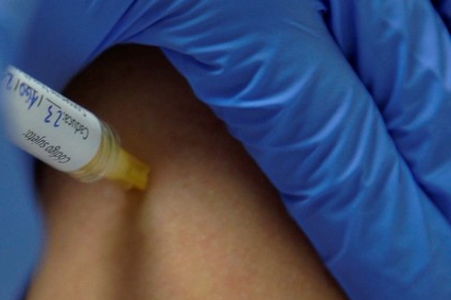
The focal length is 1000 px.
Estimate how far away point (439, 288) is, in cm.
25.0
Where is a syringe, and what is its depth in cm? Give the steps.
Pixel: (66, 134)
Endpoints: (2, 90), (144, 188)
Span in pixels = √((144 − 2)² + (188 − 90)²) = 173 px
True span ≈ 3.7 cm
Distance = focal length × true span / span in pixels = 1000 × 3.7 / 173 = 21.4 cm
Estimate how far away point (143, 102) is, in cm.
26.6
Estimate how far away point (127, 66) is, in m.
0.267
